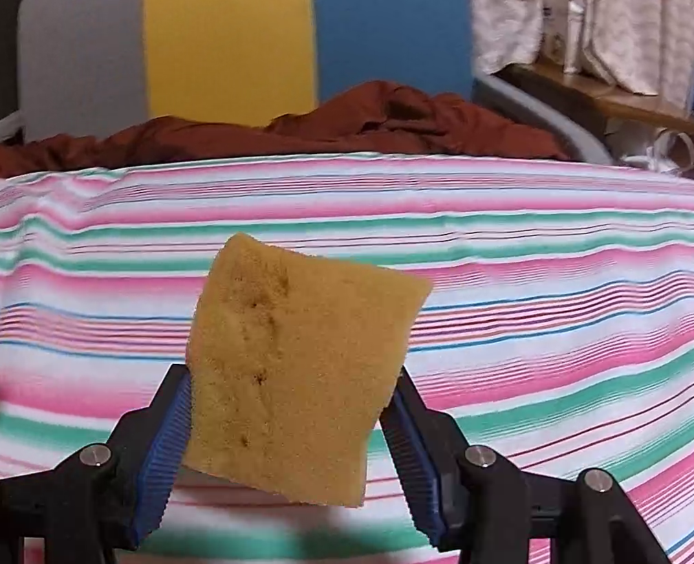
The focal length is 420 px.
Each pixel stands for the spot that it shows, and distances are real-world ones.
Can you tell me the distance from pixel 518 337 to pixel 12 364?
0.939 ft

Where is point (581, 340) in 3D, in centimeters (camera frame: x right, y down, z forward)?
(14.4, 3.7, 22.7)

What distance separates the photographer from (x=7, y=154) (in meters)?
0.46

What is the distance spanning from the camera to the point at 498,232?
31.9 centimetres

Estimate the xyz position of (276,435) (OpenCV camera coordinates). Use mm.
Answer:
(-17, 38, 98)

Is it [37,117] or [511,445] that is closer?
[511,445]

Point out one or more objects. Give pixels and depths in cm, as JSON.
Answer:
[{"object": "curved headboard", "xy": [226, 27], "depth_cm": 76.2}, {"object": "sponge", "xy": [296, 371], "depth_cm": 10.1}]

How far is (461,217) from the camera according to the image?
333 millimetres

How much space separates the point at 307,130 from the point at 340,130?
44mm

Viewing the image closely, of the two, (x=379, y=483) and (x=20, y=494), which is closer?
(x=20, y=494)

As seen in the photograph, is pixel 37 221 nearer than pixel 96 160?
Yes

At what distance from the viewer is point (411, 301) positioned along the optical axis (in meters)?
0.10

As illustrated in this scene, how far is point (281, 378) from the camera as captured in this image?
10.2 cm

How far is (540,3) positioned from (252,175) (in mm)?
1098

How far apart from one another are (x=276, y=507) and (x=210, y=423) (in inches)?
2.58

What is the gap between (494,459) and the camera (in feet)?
0.26

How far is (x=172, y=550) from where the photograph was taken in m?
0.12

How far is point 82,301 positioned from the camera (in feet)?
0.73
